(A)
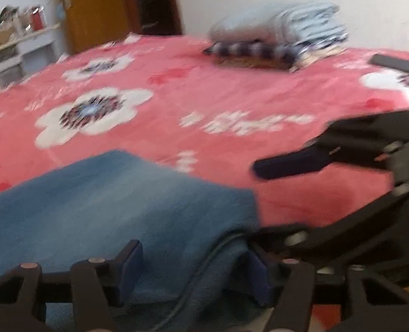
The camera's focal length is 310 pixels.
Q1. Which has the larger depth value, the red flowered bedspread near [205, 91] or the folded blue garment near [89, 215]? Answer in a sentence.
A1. The red flowered bedspread lies farther out.

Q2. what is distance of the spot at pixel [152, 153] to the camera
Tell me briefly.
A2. Estimated at 0.368 m.

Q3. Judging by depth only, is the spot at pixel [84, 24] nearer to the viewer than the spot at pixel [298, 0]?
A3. no

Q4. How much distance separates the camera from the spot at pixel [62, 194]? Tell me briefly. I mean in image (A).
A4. Around 0.231 m.

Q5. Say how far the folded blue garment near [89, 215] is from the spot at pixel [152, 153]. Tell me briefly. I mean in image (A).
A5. Somewhere around 0.171 m.

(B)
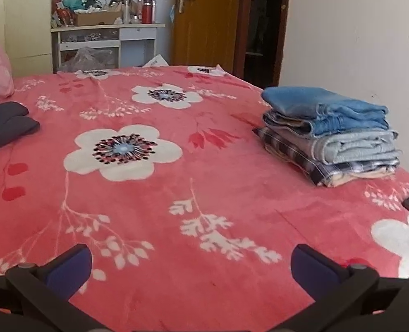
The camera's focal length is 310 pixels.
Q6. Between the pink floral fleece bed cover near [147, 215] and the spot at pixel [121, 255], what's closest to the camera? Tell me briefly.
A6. the spot at pixel [121, 255]

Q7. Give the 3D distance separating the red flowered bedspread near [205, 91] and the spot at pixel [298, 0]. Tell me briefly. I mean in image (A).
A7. Around 1.257 m.

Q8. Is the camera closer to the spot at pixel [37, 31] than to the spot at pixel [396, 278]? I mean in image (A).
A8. no

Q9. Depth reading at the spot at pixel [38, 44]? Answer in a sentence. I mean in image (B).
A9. I'd estimate 1.866 m.

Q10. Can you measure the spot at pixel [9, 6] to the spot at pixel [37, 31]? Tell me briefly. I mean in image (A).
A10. About 0.494 m apart.

